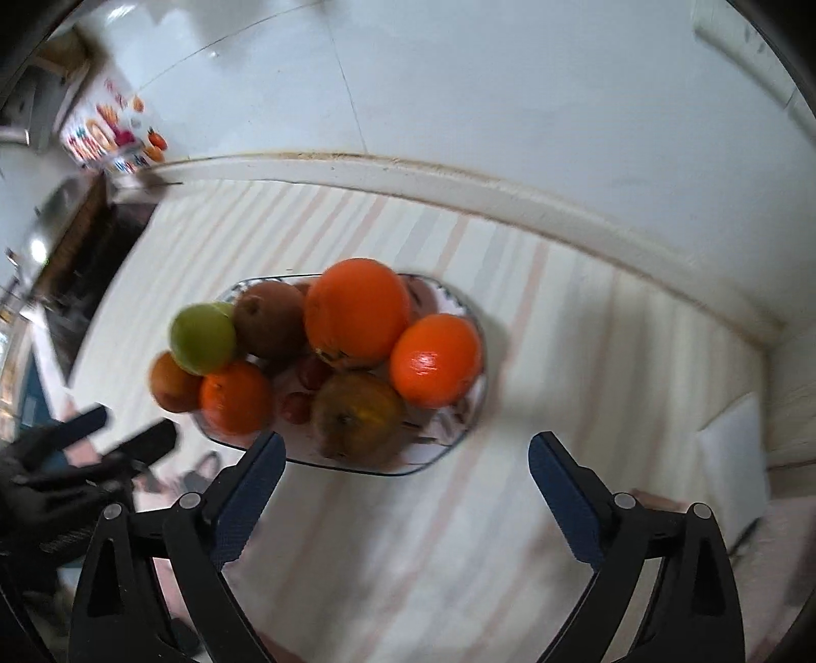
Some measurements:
- To help someone find the green apple located at (x=202, y=332), should I tell them to look right of the orange located at (x=437, y=355) in the image?
= no
- Turn this photo 90° to the right: does the orange located at (x=437, y=355) end up above or below the green apple located at (x=202, y=332)?
= below
